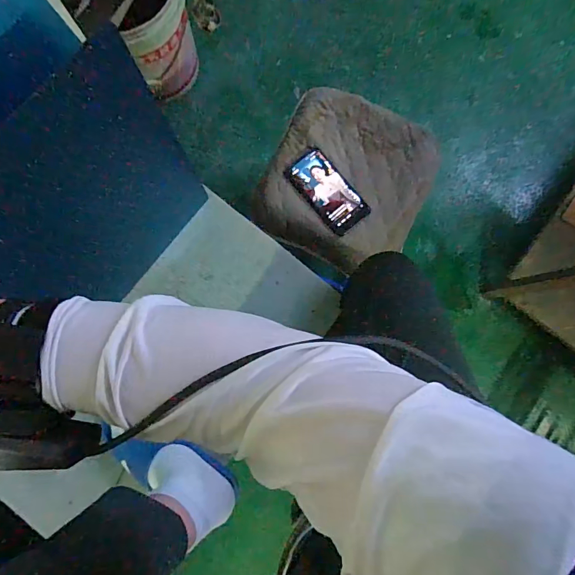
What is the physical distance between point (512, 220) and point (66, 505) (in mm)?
1396

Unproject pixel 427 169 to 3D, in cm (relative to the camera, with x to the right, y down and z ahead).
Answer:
(27.2, -22.9, 78.9)

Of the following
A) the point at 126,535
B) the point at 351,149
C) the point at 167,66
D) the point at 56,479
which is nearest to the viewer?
the point at 126,535

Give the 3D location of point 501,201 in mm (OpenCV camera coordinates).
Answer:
(694, -277, 1319)

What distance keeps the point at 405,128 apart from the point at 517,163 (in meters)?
0.702

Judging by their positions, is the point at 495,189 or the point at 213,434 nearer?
the point at 213,434

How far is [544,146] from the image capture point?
1255 mm

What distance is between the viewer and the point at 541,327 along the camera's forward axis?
1086mm

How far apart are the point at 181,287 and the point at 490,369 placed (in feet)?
3.186

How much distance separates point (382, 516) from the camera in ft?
0.515

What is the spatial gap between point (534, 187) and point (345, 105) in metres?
0.831

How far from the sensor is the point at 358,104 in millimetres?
804

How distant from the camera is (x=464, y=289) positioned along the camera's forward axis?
134.1 cm

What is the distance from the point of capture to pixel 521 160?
1.286 metres

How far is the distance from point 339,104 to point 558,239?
0.888 meters

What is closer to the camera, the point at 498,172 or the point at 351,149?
the point at 351,149

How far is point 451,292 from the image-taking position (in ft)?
4.435

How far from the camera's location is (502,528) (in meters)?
0.132

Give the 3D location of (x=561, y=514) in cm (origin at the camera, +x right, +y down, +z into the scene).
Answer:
(8.7, 7.2, 12.9)

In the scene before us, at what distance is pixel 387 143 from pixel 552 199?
77.5 cm

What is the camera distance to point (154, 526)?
0.471 meters

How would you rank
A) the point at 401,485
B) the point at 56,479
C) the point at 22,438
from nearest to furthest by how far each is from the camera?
1. the point at 401,485
2. the point at 22,438
3. the point at 56,479

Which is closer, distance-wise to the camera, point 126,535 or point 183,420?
point 183,420
